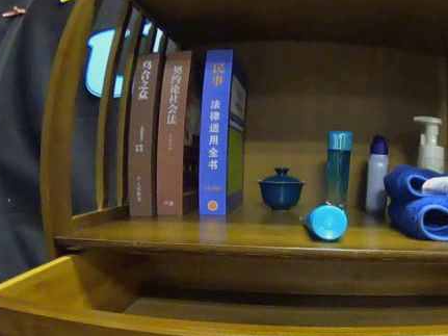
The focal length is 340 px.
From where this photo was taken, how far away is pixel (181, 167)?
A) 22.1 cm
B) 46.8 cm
B) 46.8 cm
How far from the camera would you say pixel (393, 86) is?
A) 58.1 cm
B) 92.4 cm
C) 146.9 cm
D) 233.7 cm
A) 58.1 cm
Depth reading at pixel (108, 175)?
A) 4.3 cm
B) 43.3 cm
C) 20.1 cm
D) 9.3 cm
B) 43.3 cm
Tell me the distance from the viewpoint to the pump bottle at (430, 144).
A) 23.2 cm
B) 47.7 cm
B) 47.7 cm
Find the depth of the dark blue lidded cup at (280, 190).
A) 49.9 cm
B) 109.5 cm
A) 49.9 cm
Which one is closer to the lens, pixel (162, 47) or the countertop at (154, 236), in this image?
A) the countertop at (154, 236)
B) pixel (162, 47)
A) the countertop at (154, 236)
